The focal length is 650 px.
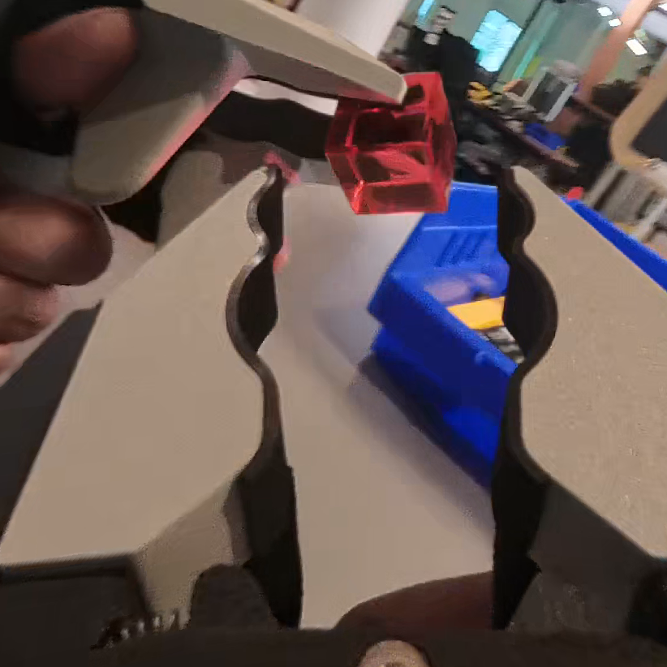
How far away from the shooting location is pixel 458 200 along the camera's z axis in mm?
337

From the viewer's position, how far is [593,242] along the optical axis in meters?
0.104

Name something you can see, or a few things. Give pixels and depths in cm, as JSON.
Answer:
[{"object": "translucent red plastic cube", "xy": [392, 144], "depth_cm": 14.0}, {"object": "grey worktop", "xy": [358, 424], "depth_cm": 30.6}]

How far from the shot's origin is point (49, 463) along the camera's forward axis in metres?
0.078

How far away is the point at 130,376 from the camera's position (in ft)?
0.284

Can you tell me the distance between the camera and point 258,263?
104 mm

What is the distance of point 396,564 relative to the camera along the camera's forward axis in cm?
24.9

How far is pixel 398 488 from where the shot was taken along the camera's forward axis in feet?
0.932
